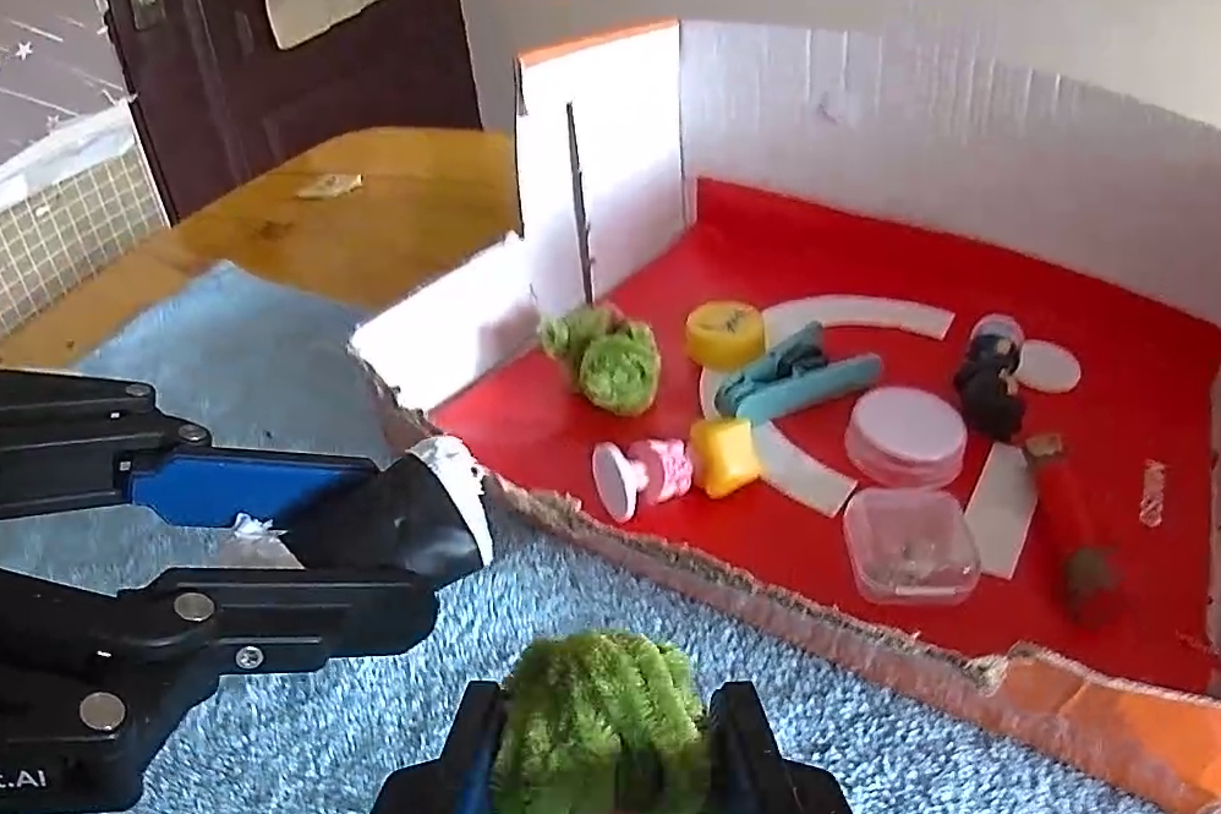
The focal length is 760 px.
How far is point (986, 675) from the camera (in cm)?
11.6
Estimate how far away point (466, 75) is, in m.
1.536
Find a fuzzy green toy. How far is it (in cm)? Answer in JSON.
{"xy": [607, 717], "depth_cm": 9.7}
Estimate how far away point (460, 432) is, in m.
0.251
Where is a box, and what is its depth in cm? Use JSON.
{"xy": [926, 132], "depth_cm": 26.0}
